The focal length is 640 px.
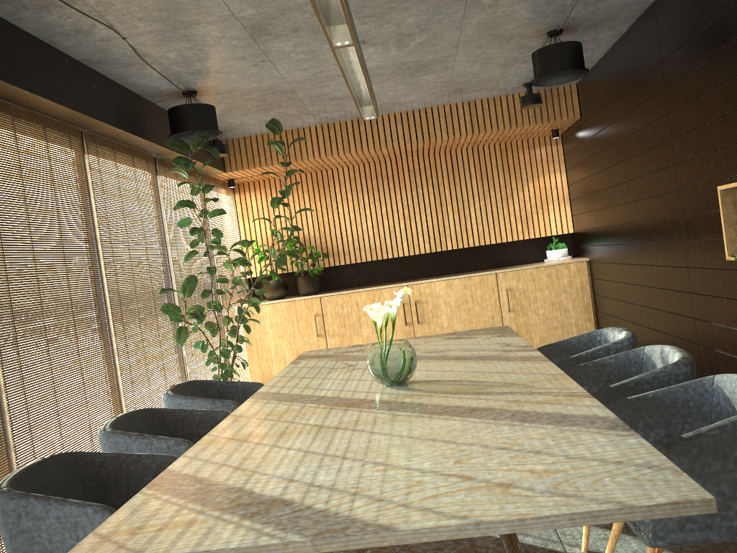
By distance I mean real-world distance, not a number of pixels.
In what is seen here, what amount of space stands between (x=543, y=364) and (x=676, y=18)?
320 cm

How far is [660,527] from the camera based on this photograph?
2.40m

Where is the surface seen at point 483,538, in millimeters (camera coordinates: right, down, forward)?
(653, 1491, 3629)

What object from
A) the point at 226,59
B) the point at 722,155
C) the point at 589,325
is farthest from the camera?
the point at 589,325

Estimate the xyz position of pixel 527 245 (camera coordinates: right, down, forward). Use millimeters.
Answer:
(2369, -465, 9486)

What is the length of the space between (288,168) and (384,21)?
4051 mm

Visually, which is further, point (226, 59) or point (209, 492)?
point (226, 59)

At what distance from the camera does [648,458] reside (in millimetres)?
1987

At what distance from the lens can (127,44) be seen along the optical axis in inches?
187

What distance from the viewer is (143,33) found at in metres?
4.59

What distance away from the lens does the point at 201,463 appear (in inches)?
103

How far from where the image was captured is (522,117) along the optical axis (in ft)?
26.9

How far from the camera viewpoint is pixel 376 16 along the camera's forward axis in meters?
4.88

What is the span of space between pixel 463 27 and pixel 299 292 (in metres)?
4.81

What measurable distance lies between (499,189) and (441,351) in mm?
5193

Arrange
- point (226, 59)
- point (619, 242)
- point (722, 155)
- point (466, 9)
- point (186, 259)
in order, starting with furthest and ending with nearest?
point (619, 242)
point (186, 259)
point (226, 59)
point (466, 9)
point (722, 155)

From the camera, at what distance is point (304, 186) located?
9.52 metres

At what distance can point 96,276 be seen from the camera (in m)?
5.24

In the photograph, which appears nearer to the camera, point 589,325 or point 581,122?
point 581,122

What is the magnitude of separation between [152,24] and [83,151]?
4.61ft

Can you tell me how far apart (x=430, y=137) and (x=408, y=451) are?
642cm

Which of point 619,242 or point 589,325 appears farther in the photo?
point 589,325

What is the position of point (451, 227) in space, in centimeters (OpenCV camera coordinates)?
(122, -71, 937)
